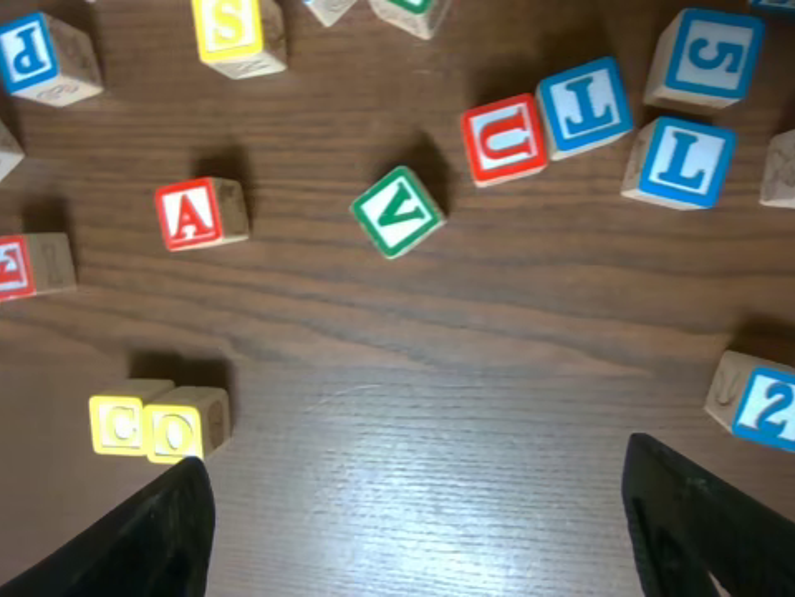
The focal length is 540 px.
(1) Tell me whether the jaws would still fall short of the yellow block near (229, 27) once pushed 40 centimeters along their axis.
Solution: no
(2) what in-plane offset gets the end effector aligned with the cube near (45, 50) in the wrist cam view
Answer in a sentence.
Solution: For the TCP to aim directly at the cube near (45, 50), the required in-plane correction is 16.7 centimeters to the left and 7.2 centimeters up.
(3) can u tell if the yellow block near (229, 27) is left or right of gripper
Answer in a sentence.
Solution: For alignment with the yellow block near (229, 27), the direction of travel is left.
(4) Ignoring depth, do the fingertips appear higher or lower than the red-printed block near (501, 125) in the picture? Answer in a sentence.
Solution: The fingertips are lower in the picture.
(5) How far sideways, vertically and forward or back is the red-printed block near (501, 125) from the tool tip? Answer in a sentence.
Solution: Measured from the fingertips in the gripper frame, the red-printed block near (501, 125) lies 3.9 centimeters to the right, 4.4 centimeters up and 15.5 centimeters forward.
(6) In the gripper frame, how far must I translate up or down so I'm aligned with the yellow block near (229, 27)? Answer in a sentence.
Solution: Relative to where the jaws point in the wrist view, the yellow block near (229, 27) is 8.1 centimeters up.
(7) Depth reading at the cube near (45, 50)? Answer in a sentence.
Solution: The range from the camera to the cube near (45, 50) is 24.7 centimeters.
